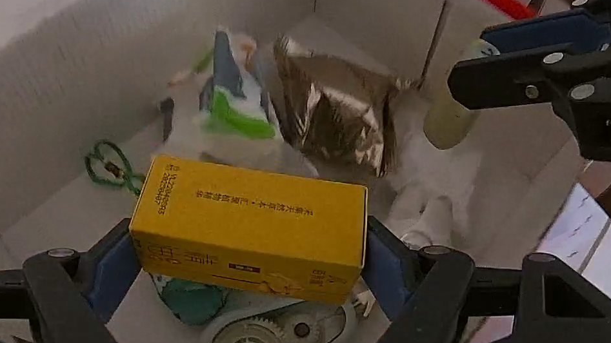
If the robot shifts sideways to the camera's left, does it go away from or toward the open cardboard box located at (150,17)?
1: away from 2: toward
2
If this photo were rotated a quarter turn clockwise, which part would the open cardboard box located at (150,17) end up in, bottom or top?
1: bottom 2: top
2
